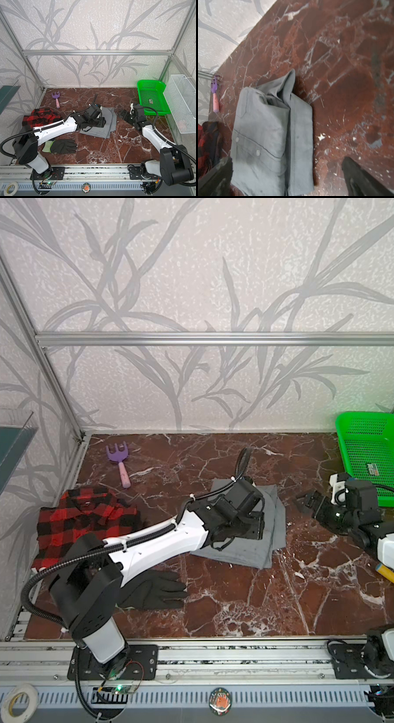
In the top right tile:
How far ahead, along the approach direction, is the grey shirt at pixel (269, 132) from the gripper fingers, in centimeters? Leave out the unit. 10.2
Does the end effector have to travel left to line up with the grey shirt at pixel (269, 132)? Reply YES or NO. YES.
